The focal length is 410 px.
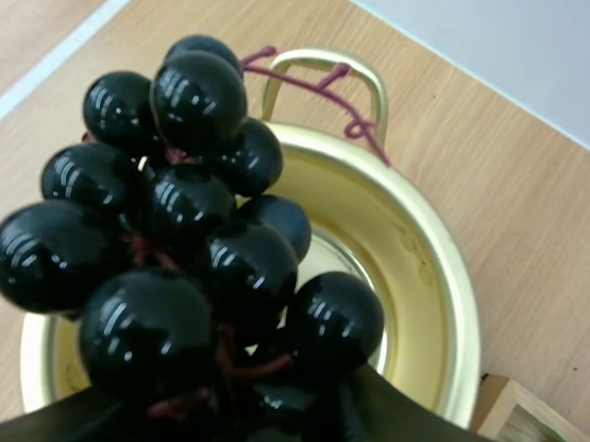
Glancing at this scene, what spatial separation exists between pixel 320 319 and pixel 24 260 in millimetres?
54

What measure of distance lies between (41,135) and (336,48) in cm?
19.0

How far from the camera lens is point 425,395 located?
0.143 meters

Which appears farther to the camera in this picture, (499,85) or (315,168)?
(499,85)

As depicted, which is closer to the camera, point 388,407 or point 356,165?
point 388,407

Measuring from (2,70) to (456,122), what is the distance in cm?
28.7

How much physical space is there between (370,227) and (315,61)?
0.073 metres

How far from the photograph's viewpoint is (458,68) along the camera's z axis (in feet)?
0.849

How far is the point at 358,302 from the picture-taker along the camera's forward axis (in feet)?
0.279

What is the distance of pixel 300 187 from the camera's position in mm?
182

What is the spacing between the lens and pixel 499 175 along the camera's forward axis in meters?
0.238

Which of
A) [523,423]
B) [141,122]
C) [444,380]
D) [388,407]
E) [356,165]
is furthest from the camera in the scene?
[523,423]

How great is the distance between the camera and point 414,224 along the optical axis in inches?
6.13

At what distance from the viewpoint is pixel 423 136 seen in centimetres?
24.6

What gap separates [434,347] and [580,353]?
0.117 meters

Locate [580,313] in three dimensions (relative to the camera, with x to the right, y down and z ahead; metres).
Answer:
(0.154, 0.050, 0.213)

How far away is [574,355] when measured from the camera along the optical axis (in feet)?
0.679

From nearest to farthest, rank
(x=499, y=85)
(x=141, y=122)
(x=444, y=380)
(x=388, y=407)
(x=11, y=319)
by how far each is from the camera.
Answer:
(x=388, y=407) < (x=141, y=122) < (x=444, y=380) < (x=11, y=319) < (x=499, y=85)

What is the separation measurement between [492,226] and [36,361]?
0.737 ft

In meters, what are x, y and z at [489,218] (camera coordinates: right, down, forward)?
(0.111, -0.002, 0.230)

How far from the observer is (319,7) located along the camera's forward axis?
0.276m

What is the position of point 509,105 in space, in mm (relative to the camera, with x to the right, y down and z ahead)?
(132, -71, 250)

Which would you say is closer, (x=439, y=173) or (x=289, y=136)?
(x=289, y=136)
